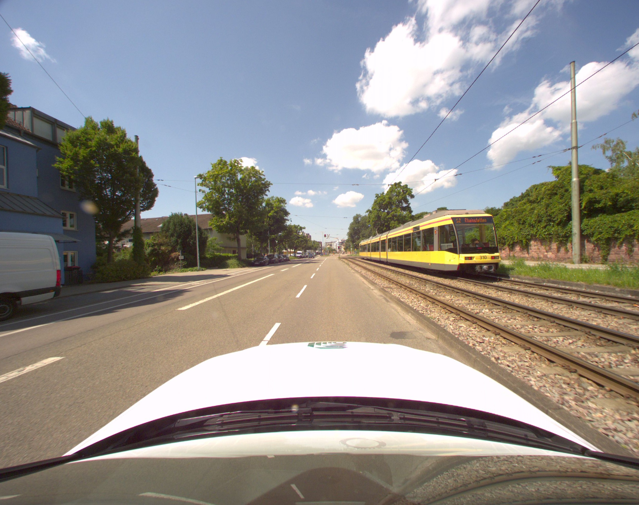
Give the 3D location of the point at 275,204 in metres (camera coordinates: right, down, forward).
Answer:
(-8.92, -8.46, 43.95)

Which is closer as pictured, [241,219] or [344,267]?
[344,267]

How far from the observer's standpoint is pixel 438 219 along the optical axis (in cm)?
1228

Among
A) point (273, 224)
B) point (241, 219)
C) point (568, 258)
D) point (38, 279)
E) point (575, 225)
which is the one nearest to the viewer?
point (38, 279)

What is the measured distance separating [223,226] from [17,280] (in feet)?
79.2

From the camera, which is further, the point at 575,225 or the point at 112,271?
the point at 112,271

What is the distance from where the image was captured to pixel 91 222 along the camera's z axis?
59.1ft

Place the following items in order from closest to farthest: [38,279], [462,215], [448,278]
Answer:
[38,279], [462,215], [448,278]

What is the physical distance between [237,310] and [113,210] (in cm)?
1651

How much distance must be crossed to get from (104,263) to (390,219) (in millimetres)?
52946

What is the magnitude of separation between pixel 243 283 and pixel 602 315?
1239cm

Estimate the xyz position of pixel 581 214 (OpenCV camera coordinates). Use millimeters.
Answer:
(15176, -2106, 14106)

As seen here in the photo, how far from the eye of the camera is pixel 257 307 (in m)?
6.65

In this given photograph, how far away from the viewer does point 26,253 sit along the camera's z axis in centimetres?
770

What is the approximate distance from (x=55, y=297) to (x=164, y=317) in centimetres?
635

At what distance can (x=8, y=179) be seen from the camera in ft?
41.8

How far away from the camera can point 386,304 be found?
6.69 metres

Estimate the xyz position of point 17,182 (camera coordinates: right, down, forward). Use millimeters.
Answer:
(-16697, -3704, 13009)

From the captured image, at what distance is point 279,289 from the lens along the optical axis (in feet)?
32.7

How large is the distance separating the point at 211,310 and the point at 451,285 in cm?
889

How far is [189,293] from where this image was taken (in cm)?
1001

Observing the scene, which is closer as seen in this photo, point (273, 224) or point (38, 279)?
point (38, 279)

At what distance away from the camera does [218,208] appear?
31.7 metres
